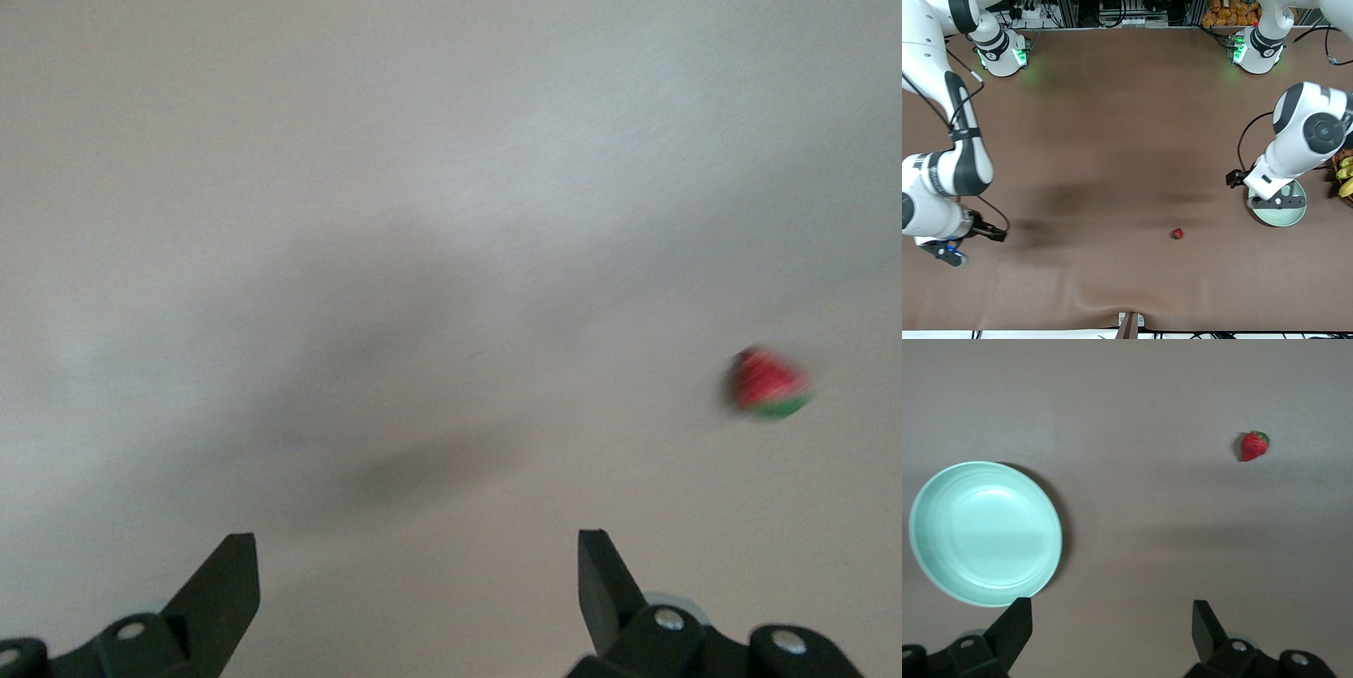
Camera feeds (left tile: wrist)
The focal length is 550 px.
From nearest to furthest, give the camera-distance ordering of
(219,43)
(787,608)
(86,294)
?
(219,43), (86,294), (787,608)

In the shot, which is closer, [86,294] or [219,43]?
[219,43]

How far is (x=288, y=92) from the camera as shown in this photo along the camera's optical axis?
10.68 inches

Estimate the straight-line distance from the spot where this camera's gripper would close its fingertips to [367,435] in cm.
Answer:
15.0

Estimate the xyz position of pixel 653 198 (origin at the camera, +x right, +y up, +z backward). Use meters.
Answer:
(0.102, 0.073, -0.280)

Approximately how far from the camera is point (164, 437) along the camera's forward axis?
12.19 inches

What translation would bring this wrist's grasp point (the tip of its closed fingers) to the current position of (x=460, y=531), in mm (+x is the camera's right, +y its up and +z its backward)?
(14, -52, -156)

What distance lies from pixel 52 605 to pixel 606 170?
412mm

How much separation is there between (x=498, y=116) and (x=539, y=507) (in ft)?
0.706

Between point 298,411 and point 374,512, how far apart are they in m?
0.074

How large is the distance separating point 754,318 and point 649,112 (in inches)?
4.84

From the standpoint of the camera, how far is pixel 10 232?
0.939 feet

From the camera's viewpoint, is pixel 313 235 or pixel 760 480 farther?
pixel 760 480

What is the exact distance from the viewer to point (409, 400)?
304mm

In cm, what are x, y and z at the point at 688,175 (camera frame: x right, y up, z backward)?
(12.0, 8.4, -27.7)

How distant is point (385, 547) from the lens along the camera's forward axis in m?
0.323

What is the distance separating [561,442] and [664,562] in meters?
0.100

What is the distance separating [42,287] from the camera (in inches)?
11.50

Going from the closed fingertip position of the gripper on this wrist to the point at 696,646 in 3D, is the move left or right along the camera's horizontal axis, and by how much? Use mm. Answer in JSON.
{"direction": "right", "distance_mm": 54}

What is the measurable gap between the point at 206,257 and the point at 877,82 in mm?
351

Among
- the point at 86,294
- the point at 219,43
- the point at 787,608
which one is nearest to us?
the point at 219,43

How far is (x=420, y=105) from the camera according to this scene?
0.892 feet

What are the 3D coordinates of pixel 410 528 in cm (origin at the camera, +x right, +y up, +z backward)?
(-2.6, -11.0, -32.0)

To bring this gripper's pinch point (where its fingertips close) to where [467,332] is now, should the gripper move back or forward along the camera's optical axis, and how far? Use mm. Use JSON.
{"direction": "forward", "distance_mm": 132}

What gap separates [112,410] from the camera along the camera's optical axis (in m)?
0.307

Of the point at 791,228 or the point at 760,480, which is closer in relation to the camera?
the point at 791,228

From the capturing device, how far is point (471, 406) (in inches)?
11.98
